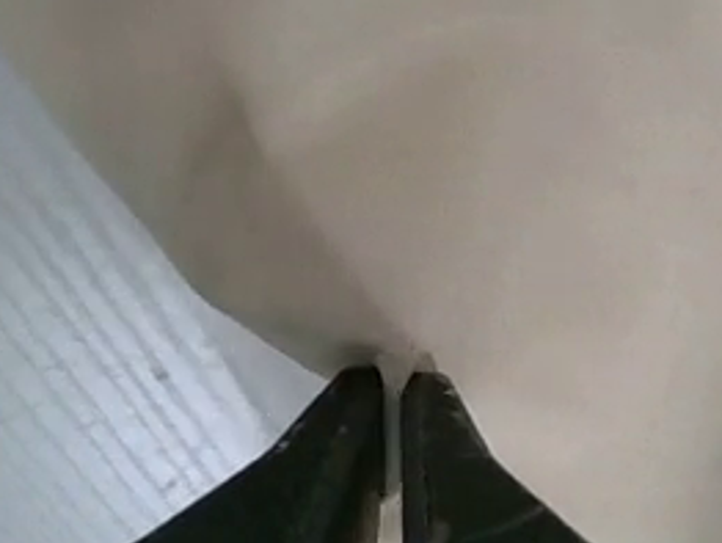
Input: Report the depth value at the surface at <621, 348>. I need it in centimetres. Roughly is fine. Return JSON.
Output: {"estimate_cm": 19}
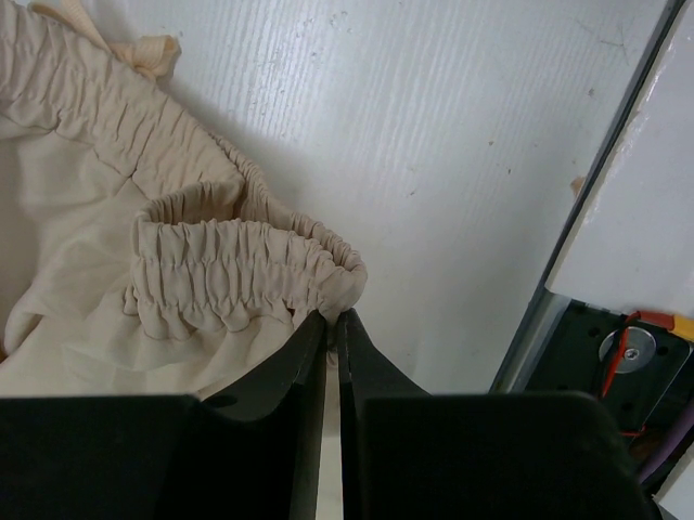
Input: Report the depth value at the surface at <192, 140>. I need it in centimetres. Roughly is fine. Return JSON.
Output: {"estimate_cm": 19}
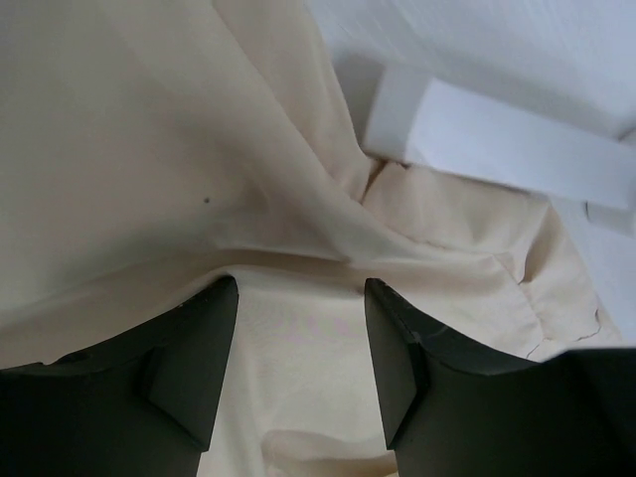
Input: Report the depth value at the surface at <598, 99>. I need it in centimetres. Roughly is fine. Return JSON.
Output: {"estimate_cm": 17}
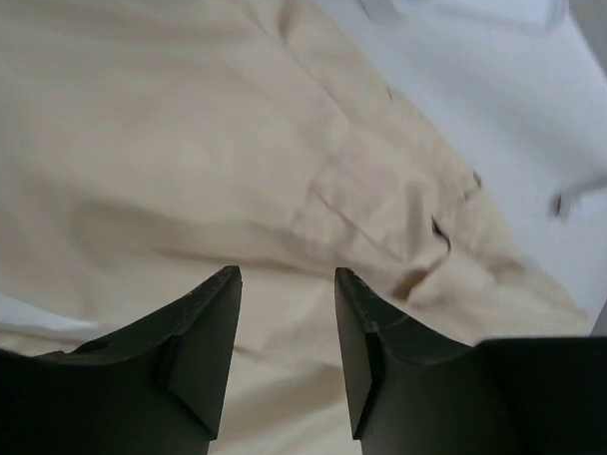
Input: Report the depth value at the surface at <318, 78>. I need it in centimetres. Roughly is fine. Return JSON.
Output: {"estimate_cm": 25}
